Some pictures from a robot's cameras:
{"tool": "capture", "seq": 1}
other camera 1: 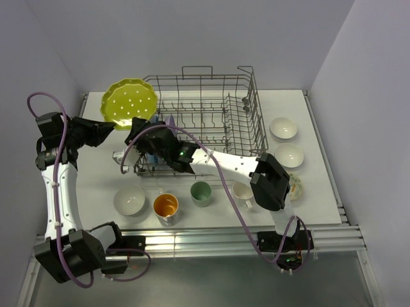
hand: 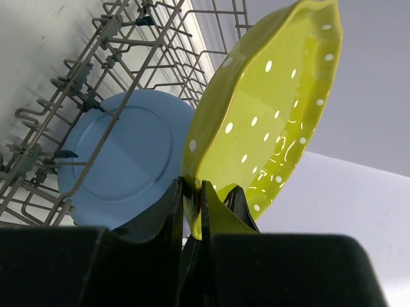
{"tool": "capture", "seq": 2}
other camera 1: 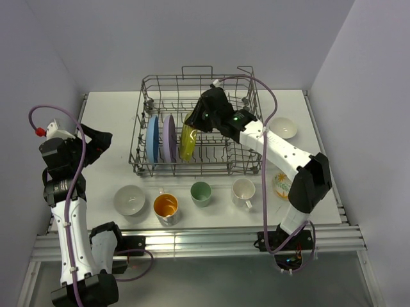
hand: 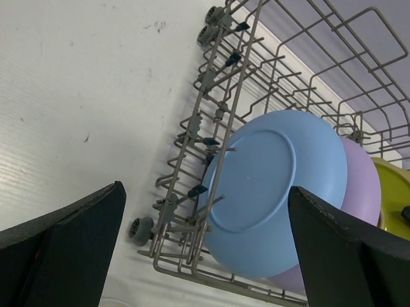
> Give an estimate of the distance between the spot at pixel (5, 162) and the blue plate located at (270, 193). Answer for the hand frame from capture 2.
The distance is about 10.7 inches.
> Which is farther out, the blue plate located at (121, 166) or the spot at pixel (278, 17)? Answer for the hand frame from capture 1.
The blue plate located at (121, 166) is further.
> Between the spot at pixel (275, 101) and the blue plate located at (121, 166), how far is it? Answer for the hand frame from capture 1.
I'd say 7.0 inches.
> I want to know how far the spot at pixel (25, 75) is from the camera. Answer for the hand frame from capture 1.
About 11.9 inches.
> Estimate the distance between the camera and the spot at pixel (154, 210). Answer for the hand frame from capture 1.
Depth: 3.8 inches.
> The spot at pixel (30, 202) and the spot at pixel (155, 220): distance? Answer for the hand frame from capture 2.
Close to 5.8 inches.
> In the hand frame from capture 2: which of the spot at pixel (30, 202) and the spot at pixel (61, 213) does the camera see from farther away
The spot at pixel (30, 202), by depth.
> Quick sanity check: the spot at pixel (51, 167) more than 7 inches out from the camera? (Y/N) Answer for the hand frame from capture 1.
Y
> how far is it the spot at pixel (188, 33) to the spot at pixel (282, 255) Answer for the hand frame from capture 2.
The distance is about 15.0 inches.
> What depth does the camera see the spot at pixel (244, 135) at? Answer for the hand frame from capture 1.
Roughly 7.3 inches from the viewpoint.
